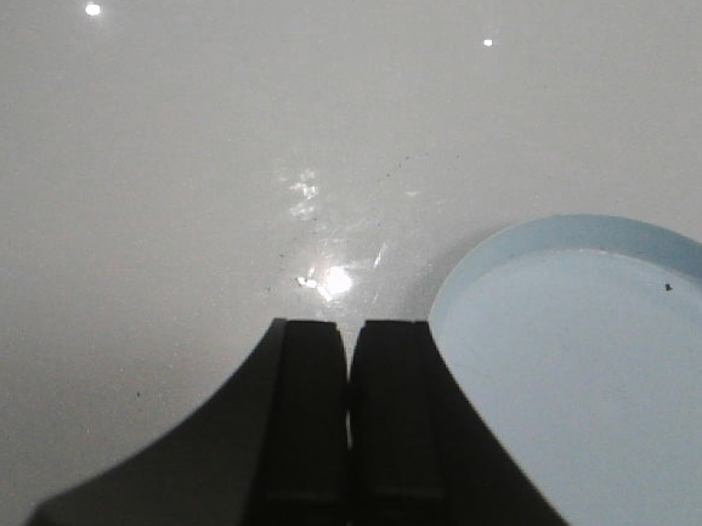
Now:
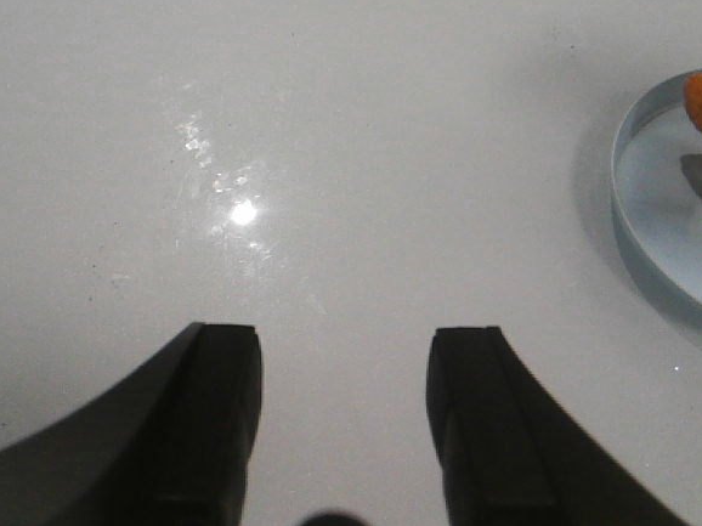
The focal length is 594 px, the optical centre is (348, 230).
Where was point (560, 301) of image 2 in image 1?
out of view
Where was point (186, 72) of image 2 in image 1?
[422, 92]
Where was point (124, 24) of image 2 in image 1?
[370, 34]
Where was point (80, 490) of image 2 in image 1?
on the gripper
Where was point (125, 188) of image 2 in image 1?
[332, 186]
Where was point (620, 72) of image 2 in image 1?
out of view
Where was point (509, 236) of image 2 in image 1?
out of view
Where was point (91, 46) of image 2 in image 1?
[333, 45]
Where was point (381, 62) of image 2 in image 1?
[640, 139]
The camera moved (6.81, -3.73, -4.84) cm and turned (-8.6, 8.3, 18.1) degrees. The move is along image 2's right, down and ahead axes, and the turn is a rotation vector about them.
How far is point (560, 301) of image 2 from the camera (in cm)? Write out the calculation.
In image 1: out of view, so can't triangulate
Depth by eye ≈ 34.0 cm
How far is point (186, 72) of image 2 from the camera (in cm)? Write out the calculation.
In image 1: (422, 92)
Lens distortion: small
With the camera's turn undone = (422, 92) rotated by (8.6, -8.3, -18.1) degrees = (275, -8)
Shift in x = 275 - 186 = 89 px
Pixels from centre = 275 - 348 = -73 px
Depth = (focal length · move right - pixels from centre · move ahead) / shift = (594 · 6.81 - (-73) · (-4.84)) / 89 = (4045.14 - 353.32) / 89 = 3691.82 / 89 = 41.5 cm
